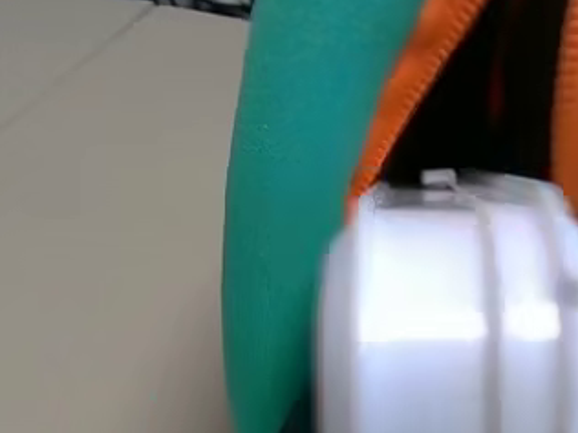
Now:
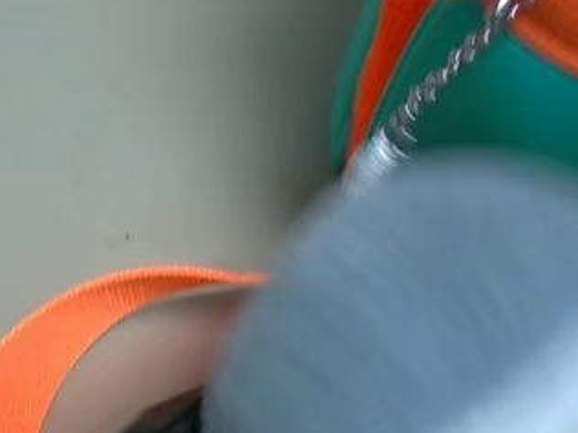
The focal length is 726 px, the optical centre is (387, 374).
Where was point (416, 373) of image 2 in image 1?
out of view
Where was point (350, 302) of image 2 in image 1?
out of view
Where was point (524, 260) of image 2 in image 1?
out of view
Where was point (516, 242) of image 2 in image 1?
out of view
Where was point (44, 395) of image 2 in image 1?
out of view
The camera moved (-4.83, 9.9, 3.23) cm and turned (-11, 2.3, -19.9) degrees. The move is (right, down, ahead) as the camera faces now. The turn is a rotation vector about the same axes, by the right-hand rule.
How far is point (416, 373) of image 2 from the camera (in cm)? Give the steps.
Same point in image 1: out of view, so can't triangulate
Depth ≈ 9.4 cm
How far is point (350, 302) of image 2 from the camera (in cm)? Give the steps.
Same point in image 1: out of view, so can't triangulate
Depth ≈ 10.1 cm
